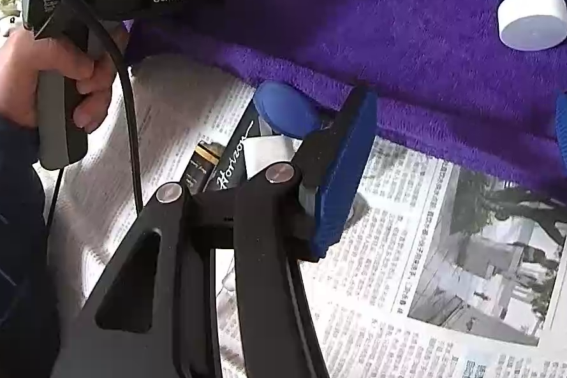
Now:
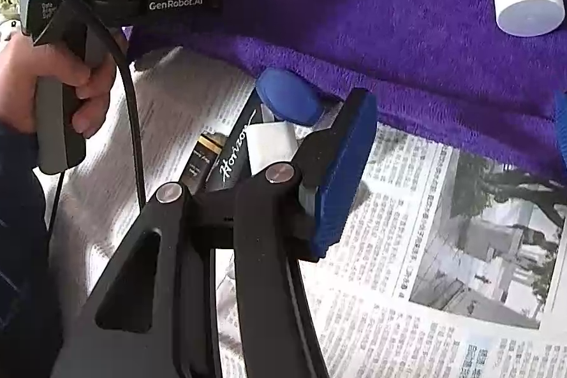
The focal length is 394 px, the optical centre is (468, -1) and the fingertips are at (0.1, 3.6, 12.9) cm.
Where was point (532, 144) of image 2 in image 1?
[534, 162]
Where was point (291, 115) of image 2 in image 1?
[289, 129]
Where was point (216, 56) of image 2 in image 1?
[214, 64]
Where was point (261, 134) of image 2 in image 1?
[259, 147]
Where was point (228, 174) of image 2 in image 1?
[225, 184]
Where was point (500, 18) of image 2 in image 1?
[503, 32]
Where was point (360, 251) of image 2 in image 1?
[359, 266]
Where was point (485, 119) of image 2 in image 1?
[487, 136]
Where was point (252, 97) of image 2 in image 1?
[250, 108]
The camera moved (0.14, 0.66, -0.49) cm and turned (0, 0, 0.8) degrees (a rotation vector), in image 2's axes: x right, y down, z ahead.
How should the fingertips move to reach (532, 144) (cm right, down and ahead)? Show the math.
Match in image 1: (534, 162)
Lens distortion: too large to triangulate
Depth ≈ 15.0 cm
Right of the camera ≈ 2.6 cm
Down from the camera ≈ 5.9 cm
From the fingertips = (right, down, depth) − fingertips = (2.6, 5.9, 15.0) − (0.1, 3.6, 12.9) = (2.5, 2.3, 2.1) cm
If I closed now, would that point be between the fingertips? no
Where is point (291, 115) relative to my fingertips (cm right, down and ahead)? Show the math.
Match in image 1: (289, 129)
Lens distortion: too large to triangulate
Depth ≈ 16.8 cm
Right of the camera ≈ -8.4 cm
Down from the camera ≈ 5.5 cm
From the fingertips = (right, down, depth) − fingertips = (-8.4, 5.5, 16.8) − (0.1, 3.6, 12.9) = (-8.5, 1.9, 3.9) cm
If I closed now, would that point be between the fingertips? no
